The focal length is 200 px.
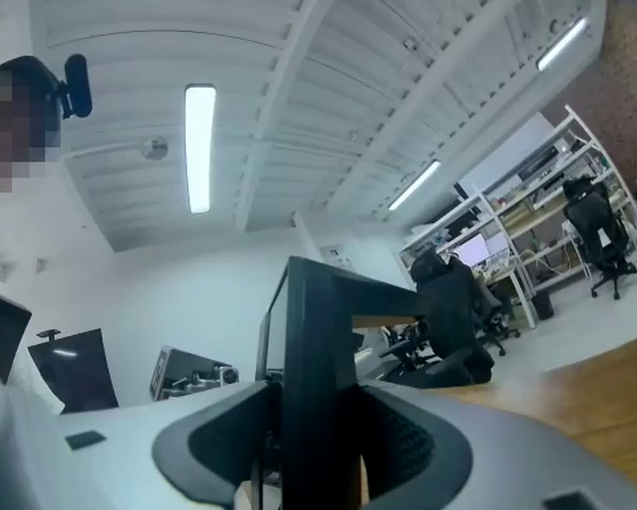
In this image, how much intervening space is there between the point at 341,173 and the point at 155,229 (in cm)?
269.2

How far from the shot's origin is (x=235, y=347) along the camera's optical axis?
6.649ft

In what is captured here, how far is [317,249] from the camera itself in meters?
2.992

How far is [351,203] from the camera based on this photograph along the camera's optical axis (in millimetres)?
3813

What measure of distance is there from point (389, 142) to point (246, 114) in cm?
174.5

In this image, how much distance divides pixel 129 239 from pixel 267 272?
194.1cm

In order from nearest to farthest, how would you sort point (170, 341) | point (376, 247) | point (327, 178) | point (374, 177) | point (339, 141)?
1. point (170, 341)
2. point (339, 141)
3. point (327, 178)
4. point (374, 177)
5. point (376, 247)

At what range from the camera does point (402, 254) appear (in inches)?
161.11

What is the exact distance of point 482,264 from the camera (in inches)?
95.44

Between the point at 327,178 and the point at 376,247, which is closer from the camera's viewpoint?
the point at 327,178

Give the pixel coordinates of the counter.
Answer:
[628, 387]

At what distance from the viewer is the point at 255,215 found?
9.654 feet

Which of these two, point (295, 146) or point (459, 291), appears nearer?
point (459, 291)

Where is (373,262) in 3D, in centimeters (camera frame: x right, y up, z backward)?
(100.0, -12.2, -357.1)

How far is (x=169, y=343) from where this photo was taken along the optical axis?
5.674ft

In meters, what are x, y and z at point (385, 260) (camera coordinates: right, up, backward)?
(1.294, -0.100, -3.770)

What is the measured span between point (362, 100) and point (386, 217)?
9.787ft

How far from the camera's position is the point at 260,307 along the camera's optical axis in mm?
2403
